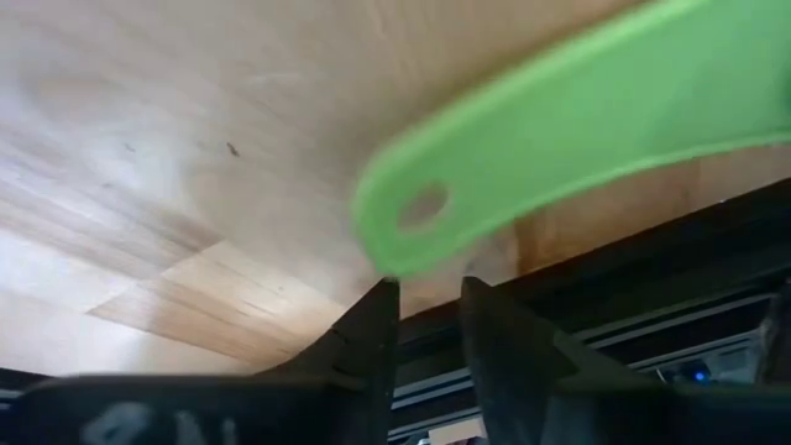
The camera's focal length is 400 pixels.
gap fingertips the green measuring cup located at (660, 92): 68 millimeters
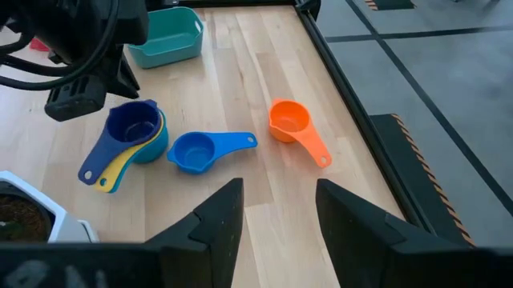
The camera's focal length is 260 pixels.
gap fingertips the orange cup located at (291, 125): 363 millimeters
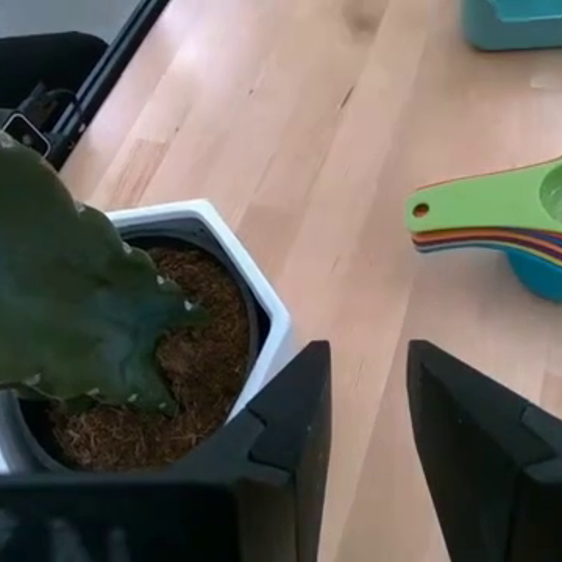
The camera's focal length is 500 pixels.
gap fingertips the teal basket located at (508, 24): 392 millimeters
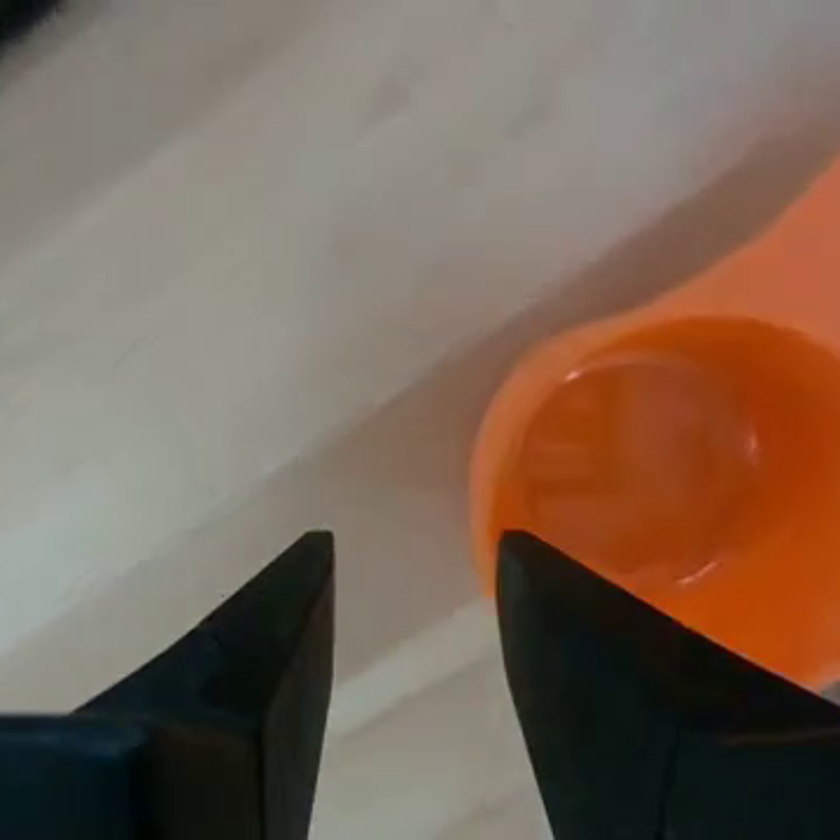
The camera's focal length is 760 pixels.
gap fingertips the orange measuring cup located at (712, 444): 79 millimeters
